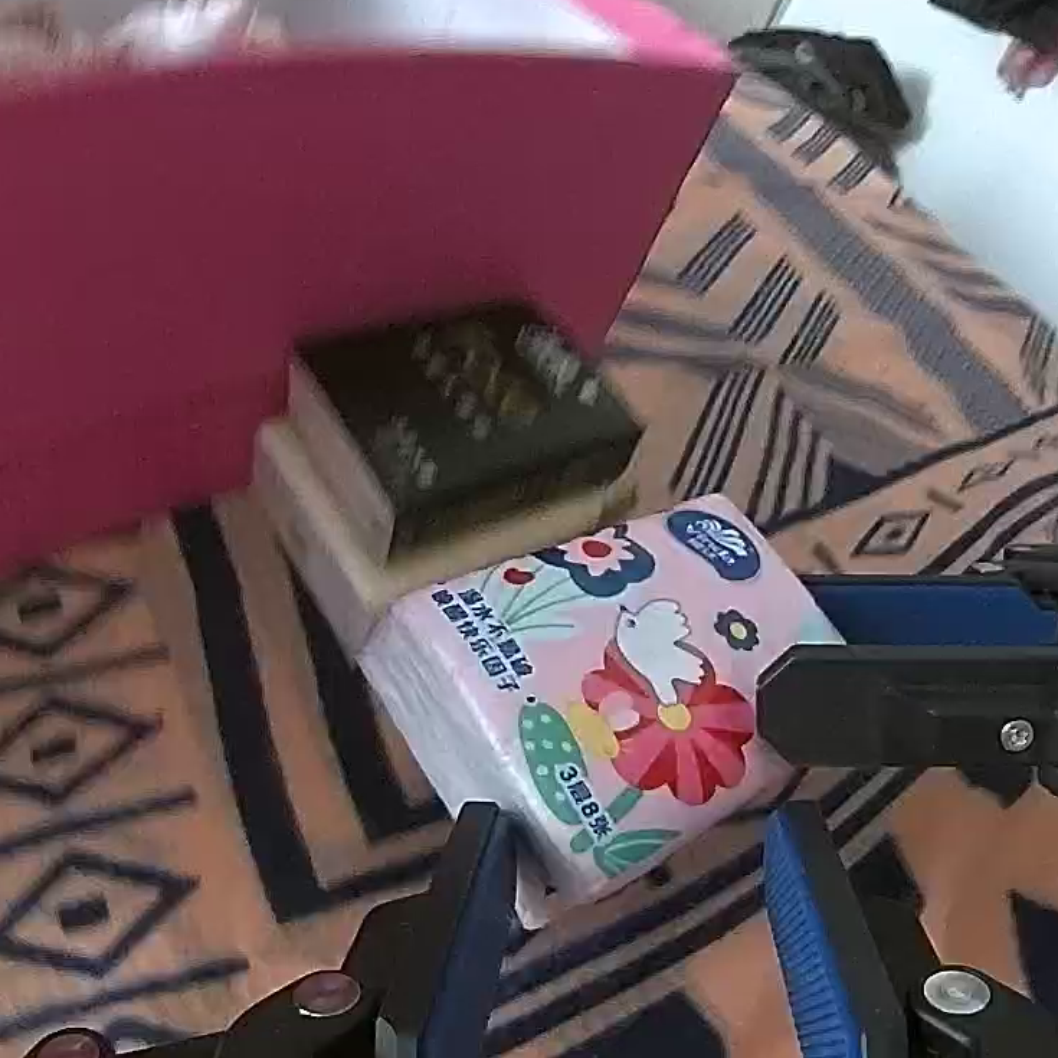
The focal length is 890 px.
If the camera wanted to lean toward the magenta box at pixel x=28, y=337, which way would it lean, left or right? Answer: left
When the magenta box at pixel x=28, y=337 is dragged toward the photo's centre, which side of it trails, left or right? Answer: left
